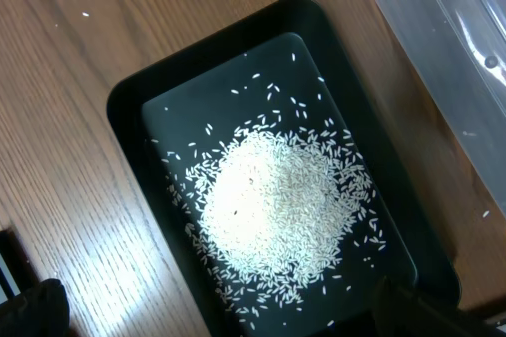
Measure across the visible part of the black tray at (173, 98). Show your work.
True size ≈ 19.9 cm
Edges: (173, 253), (391, 146)
Apparent size = √((391 - 173)² + (253 - 146)²) = 243 px
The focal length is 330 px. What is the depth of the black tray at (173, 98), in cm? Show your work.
Depth = focal length × true size / apparent size = 330 × 19.9 / 243 = 27.0 cm
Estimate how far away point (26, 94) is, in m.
0.299
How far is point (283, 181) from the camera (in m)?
0.283
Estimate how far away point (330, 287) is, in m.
0.281
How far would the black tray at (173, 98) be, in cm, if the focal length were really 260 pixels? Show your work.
Depth = focal length × true size / apparent size = 260 × 19.9 / 243 = 21.3 cm
